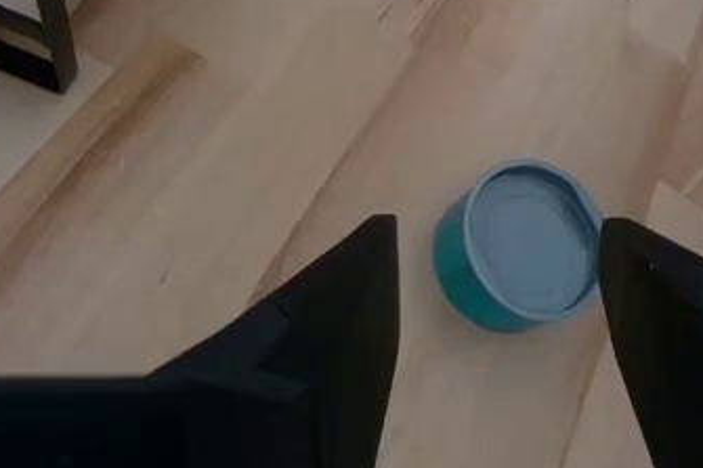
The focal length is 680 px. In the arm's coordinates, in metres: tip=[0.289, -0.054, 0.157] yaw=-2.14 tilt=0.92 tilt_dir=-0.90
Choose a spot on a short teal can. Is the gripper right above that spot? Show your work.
Short teal can: pixel (519, 229)
Spot straight below the gripper: (295, 396)
Error right in the picture ≈ 0.078 m
Error up in the picture ≈ 0.065 m
Picture right, in the arm's axes = (cos(yaw), sin(yaw)) = (cos(-2.14), sin(-2.14)) = (-0.539, -0.842)
Picture up, in the arm's axes = (-sin(yaw), cos(yaw)) = (0.842, -0.539)
Move = error right × picture right + error up × picture up = 0.078 × (-0.539, -0.842) + 0.065 × (0.842, -0.539) = (0.013, -0.101) m
Target = tip + move = (0.289, -0.054) + (0.013, -0.101) = (0.302, -0.155) m
Length of the move = √(0.013² + (-0.101)²) = 0.102 m
Lined up (within 0.02 m)? 0.102 ≥ 0.02, so no
